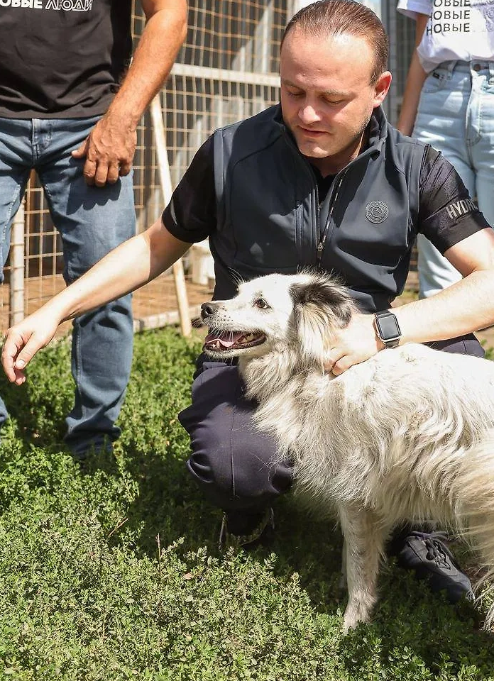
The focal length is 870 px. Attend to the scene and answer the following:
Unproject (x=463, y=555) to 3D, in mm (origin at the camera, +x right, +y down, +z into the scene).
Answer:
(834, 829, 3346)

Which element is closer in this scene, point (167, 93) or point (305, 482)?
point (305, 482)

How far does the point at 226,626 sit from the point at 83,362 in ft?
5.27

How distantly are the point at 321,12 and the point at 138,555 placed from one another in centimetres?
187

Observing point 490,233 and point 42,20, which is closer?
point 490,233

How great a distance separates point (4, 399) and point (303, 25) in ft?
8.34

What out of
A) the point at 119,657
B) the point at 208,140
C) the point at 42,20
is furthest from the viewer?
the point at 42,20

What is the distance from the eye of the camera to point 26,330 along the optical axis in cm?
257

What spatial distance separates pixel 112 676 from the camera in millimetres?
2334

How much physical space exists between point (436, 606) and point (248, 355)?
1.02 meters

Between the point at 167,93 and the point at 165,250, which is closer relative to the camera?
the point at 165,250

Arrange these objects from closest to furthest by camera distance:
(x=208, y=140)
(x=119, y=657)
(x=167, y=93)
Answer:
1. (x=119, y=657)
2. (x=208, y=140)
3. (x=167, y=93)

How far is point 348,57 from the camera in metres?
2.53

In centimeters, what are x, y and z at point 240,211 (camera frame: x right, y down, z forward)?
(-2, -43, 294)

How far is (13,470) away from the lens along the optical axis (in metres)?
3.37

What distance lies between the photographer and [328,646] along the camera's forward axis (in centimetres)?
254

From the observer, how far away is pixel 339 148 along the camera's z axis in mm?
2708

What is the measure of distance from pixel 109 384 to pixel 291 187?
1.41 metres

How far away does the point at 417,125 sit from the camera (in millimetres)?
3987

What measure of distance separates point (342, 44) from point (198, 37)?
21.7 feet

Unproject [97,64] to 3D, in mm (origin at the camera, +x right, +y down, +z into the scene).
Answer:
(-637, -1179, 3772)

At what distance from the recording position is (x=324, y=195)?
2868mm

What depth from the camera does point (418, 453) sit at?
2.60 metres
